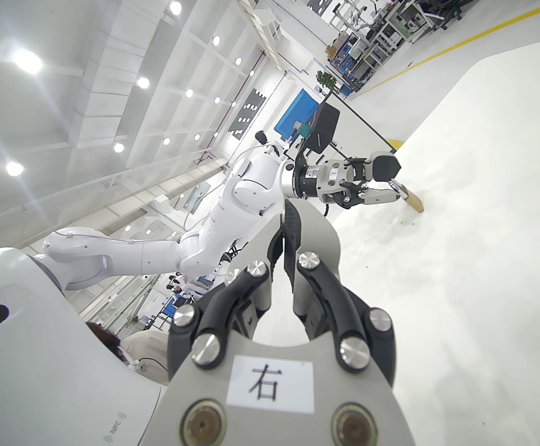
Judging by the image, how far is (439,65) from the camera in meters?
2.147

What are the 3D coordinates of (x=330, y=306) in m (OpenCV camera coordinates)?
(0.021, 0.033, 0.072)

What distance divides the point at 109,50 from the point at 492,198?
397.8 cm

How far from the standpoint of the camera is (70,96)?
2443mm

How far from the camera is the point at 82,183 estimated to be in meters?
3.416

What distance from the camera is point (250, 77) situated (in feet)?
18.414

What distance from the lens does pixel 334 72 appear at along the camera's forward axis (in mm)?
5016

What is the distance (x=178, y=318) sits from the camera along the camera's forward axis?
0.070 m

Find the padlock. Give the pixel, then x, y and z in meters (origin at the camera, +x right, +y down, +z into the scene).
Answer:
(412, 198), at (0.209, -0.024, 0.296)

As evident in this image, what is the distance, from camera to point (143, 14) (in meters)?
2.471

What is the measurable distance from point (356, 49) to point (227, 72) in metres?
3.213

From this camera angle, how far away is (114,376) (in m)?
0.310

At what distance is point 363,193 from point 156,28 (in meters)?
4.270

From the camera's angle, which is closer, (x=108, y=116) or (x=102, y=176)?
(x=108, y=116)

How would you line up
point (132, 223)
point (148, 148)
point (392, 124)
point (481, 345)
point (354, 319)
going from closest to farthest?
point (354, 319) → point (481, 345) → point (392, 124) → point (148, 148) → point (132, 223)

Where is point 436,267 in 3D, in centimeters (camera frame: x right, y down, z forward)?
(18.5, 6.1, 22.1)

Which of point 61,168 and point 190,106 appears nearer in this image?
point 61,168

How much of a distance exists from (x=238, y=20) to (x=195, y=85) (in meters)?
1.679
